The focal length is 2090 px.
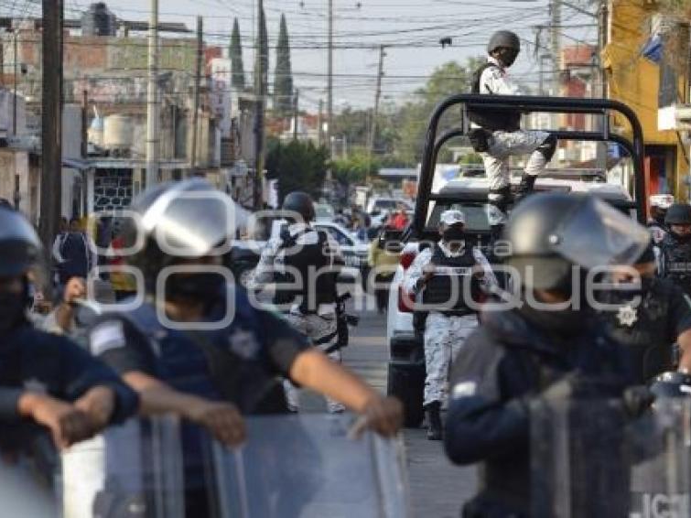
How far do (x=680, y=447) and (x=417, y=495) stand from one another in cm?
649

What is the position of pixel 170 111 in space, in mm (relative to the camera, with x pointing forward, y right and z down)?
(72811, -6083, -5144)

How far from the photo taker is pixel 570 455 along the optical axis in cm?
523

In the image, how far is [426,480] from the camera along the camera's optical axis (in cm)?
1243

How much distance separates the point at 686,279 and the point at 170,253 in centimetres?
959

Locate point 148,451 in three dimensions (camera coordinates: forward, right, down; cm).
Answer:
(538, -51, 50)

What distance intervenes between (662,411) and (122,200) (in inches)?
2376

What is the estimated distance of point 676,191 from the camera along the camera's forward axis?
4288 cm

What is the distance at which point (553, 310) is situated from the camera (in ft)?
17.6

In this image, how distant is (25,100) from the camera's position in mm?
55873

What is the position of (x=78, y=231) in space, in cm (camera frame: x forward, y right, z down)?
(2689, -343, -36)

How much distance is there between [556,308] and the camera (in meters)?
5.37

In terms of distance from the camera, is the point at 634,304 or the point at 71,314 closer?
the point at 71,314

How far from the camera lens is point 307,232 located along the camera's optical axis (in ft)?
46.5

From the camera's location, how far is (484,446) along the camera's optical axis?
5203 mm

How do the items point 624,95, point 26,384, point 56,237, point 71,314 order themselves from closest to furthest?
point 26,384, point 71,314, point 56,237, point 624,95

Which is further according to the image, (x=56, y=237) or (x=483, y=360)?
(x=56, y=237)

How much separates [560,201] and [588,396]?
563 mm

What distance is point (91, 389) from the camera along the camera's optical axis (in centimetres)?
529

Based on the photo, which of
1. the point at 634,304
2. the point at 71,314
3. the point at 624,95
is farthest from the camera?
the point at 624,95

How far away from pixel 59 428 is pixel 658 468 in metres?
1.57

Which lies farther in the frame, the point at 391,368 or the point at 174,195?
the point at 391,368

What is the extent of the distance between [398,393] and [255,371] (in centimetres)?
920
